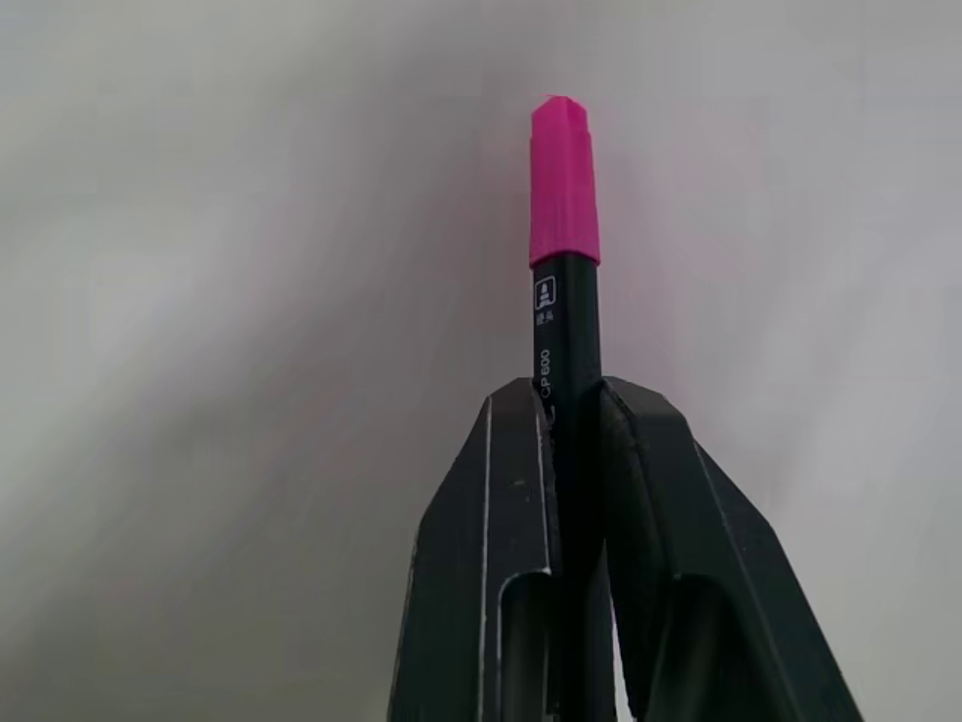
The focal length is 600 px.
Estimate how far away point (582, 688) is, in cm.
7.2
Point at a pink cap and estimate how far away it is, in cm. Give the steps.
Location: (561, 182)
Endpoints: (531, 182), (594, 182)
Size in the image = 594 − 531 = 63 px
True size ≈ 1.1 cm
Distance = focal length × true size ÷ size in the image = 600 × 1.1 ÷ 63 = 10.5 cm
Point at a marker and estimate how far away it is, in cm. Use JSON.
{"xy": [564, 352], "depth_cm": 9.5}
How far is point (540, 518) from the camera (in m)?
0.061
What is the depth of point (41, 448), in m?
0.100
